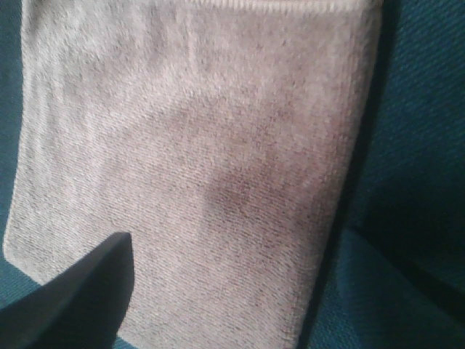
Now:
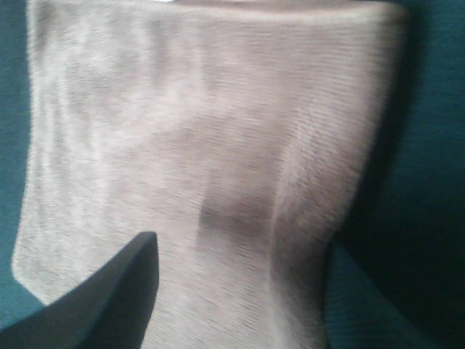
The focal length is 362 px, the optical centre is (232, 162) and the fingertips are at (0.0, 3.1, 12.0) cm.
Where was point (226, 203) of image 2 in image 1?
[219, 176]
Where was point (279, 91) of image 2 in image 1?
[271, 72]
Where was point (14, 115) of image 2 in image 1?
[1, 98]
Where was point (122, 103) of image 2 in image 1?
[117, 85]
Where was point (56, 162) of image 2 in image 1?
[49, 143]
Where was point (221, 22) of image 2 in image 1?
[216, 8]
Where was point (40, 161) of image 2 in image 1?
[32, 143]
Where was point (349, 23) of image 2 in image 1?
[334, 10]
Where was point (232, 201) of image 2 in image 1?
[227, 175]
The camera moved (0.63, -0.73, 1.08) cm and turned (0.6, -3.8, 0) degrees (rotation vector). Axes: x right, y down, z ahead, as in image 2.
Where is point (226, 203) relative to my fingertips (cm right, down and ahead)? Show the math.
Same point in image 1: (219, 176)
Lens distortion: small
Without the rotation = (219, 176) rotated by (-0.6, 3.8, 0) degrees = (243, 180)
Disparity in y = 180 − 203 = -23 px
Pixels from centre = 180 − 162 = 18 px
Depth = (focal length × move down − pixels from centre × move ahead) / disparity = (362 × (-0.73) − 18 × 1.08) / (-23) = (-264.26 − 19.44) / (-23) = -283.7 / (-23) = 12.3 cm
Right of the camera = (x − centre x) × depth / focal length = (226 − 232) × 12.3 / 362 = -0.2 cm
Down from the camera = (y − centre y) × depth / focal length = (203 − 162) × 12.3 / 362 = 1.4 cm
From the fingertips = (right, down, depth) − fingertips = (-0.2, 1.4, 12.3) − (0.0, 3.1, 12.0) = (-0.2, -1.7, 0.3) cm
Between the fingers? maybe
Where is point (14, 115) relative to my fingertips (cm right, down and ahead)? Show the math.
Same point in image 1: (1, 98)
Lens distortion: small
Without the rotation = (1, 98) rotated by (-0.6, 3.8, 0) degrees = (34, 104)
Disparity in x = 34 − 14 = 20 px
Pixels from centre = 34 − 232 = -198 px
Depth = (focal length × move right − pixels from centre × move ahead) / disparity = (362 × 0.63 − (-198) × 1.08) / 20 = (228.06 − (-213.84)) / 20 = 441.9 / 20 = 22.1 cm
Right of the camera ≈ -13.1 cm
Down from the camera ≈ -2.8 cm
From the fingertips = (right, down, depth) − fingertips = (-13.1, -2.8, 22.1) − (0.0, 3.1, 12.0) = (-13.1, -5.9, 10.1) cm
Between the fingers? no
